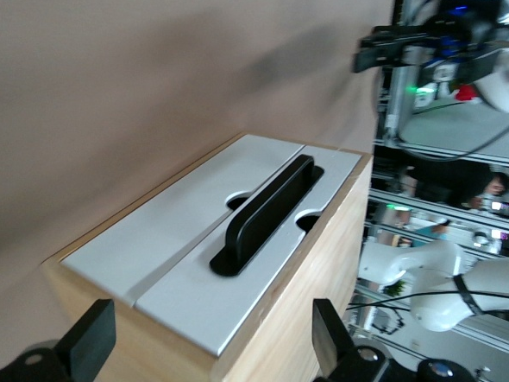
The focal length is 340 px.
lateral offset of the handle from the gripper fingers?
a) left: 40 mm b) right: 40 mm
b
The handle is how far from the camera?
a) 78 mm b) 38 mm c) 159 mm d) 327 mm
d
Per the end effector's camera, does it need to go up or down to point at the handle?
a) up b) down
a
